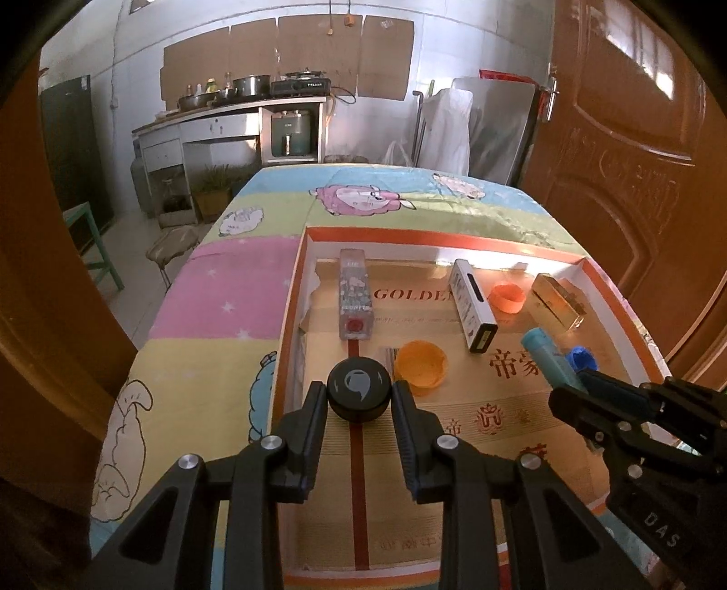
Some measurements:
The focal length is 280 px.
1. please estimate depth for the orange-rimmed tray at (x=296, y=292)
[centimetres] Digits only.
17.1
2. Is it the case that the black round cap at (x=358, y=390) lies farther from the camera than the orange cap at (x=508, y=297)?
No
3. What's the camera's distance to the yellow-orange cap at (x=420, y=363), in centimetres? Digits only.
15.0
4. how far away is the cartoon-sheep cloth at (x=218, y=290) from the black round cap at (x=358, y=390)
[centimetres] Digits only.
14.8
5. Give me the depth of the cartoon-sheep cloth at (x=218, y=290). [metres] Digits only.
0.200
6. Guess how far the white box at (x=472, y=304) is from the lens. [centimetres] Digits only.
16.7
